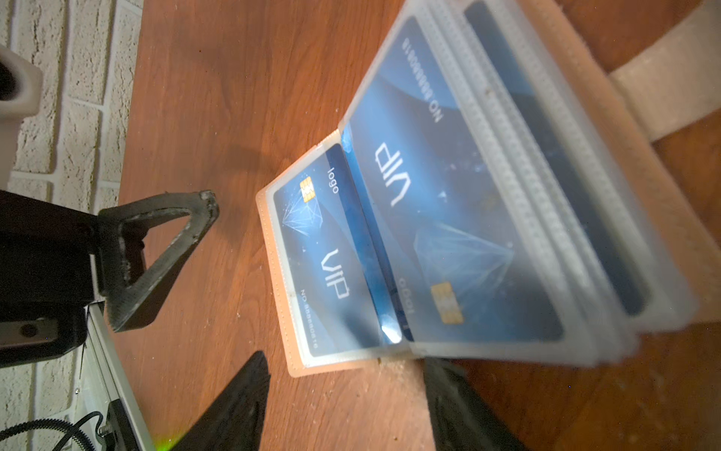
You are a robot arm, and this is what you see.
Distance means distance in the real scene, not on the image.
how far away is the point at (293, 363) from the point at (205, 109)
21.5cm
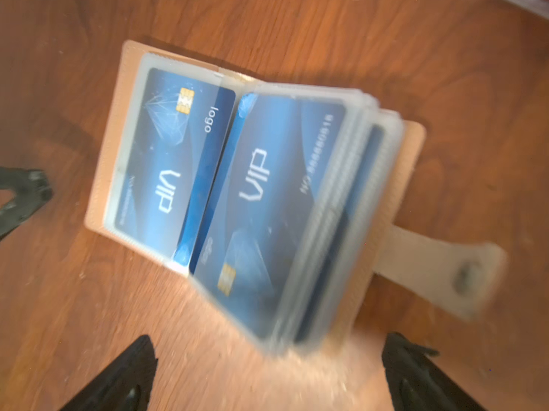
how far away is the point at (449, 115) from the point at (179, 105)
12.2cm
